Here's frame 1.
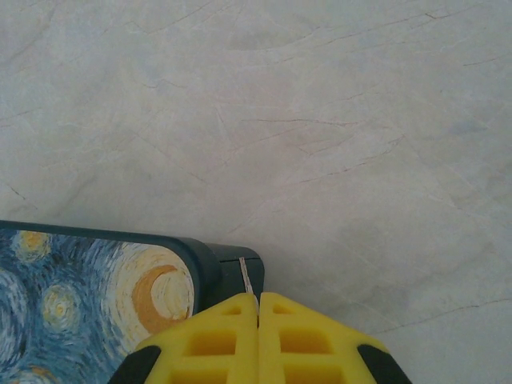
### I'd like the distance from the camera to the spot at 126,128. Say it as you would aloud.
Eight inches

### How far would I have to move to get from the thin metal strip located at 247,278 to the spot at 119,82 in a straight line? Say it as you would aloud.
Six inches

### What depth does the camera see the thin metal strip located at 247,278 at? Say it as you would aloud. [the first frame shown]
Five inches

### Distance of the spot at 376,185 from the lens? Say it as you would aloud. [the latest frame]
Six inches

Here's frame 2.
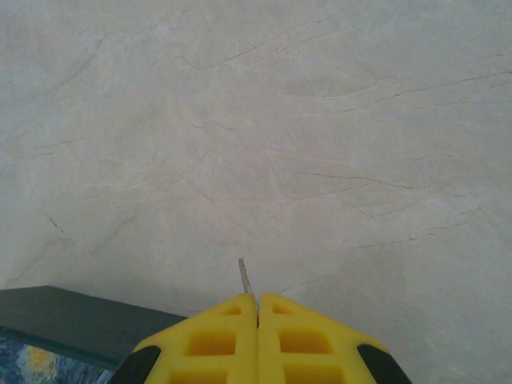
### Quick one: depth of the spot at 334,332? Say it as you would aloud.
Three inches

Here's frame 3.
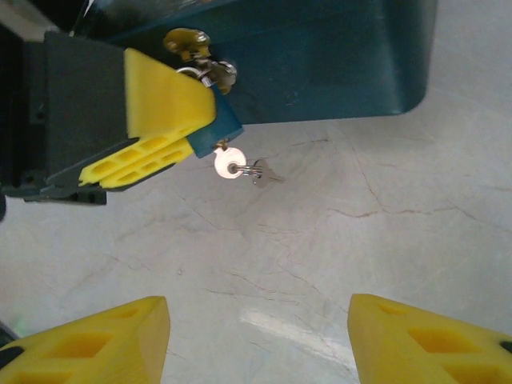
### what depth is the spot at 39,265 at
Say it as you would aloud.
Sixteen inches

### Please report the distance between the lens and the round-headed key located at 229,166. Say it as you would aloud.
Six inches

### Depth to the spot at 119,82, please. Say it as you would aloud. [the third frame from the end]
Eight inches

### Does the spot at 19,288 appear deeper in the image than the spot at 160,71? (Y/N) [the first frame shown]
N

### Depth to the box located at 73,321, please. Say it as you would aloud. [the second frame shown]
Six inches

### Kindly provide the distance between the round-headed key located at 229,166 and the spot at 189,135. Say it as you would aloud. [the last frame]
One inch

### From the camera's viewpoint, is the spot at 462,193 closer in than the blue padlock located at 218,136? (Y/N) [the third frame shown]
N

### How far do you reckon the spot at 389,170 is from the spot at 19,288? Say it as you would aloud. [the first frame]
Six inches

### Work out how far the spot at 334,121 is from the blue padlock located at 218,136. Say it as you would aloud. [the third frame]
Four inches

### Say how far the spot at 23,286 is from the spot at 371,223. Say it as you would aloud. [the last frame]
Eighteen inches

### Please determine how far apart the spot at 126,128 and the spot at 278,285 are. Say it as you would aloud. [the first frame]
Five inches

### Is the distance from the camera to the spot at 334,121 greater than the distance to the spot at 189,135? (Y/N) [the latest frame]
Y

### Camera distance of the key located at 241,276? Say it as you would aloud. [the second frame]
Six inches

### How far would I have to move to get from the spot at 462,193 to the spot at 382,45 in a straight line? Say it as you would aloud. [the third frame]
Four inches

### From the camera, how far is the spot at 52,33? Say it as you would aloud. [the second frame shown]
Ten inches

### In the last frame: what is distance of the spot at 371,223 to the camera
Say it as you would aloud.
Seven inches

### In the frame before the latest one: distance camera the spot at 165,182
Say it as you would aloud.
Seven inches

